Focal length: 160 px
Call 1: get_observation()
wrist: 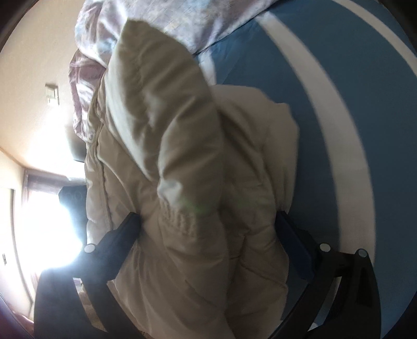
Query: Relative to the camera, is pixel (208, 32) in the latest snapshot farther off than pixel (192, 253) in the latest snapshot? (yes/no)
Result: Yes.
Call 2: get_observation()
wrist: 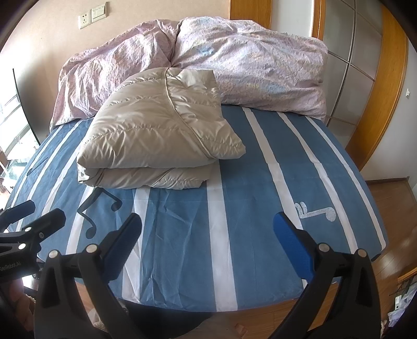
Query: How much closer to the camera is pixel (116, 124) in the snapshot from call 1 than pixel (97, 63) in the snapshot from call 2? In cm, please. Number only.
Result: 30.5
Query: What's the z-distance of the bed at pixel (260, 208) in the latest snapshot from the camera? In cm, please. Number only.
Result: 25.4
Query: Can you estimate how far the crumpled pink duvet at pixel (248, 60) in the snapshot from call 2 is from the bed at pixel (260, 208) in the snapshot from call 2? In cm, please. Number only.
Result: 43.6
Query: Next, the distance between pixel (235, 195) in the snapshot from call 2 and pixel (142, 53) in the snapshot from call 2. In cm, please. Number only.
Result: 53.4
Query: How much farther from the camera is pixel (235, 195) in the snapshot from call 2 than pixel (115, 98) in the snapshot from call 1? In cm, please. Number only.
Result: 19.4
